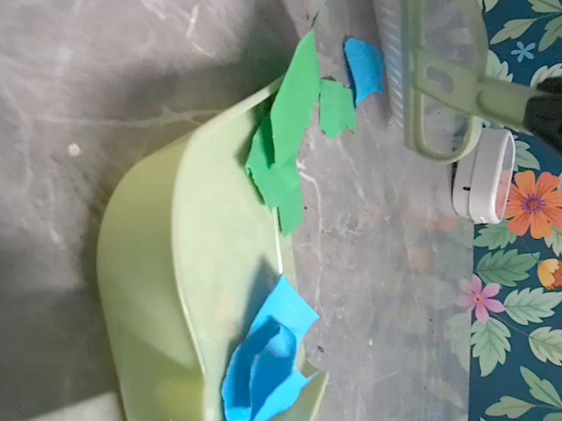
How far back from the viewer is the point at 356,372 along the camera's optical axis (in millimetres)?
297

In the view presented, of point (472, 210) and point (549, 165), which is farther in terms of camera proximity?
point (549, 165)

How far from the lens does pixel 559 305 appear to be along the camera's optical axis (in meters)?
0.744

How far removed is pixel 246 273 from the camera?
0.562ft

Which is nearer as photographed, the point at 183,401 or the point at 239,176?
the point at 183,401

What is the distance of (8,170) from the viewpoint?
0.295ft

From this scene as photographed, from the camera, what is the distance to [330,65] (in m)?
0.244

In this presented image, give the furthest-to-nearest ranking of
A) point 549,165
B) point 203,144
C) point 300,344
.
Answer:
point 549,165 → point 300,344 → point 203,144

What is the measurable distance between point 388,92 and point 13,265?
0.283 metres

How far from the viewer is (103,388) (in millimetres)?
118

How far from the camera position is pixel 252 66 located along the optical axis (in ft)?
0.580

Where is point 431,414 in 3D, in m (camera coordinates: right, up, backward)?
(0.134, -0.178, -0.501)

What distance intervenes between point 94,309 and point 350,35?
0.680 ft

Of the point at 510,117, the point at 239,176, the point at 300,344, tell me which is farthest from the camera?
the point at 510,117

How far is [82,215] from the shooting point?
10.8cm

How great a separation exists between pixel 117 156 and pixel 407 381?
0.349 metres

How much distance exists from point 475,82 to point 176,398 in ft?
0.693

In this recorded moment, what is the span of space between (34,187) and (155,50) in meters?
0.053

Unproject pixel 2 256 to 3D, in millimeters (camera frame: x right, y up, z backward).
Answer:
(-57, -9, -90)

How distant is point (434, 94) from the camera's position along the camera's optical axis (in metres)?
0.274

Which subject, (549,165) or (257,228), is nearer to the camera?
(257,228)

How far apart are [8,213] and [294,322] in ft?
0.423

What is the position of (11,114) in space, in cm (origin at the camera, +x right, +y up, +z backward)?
(-5.6, 1.9, -8.9)
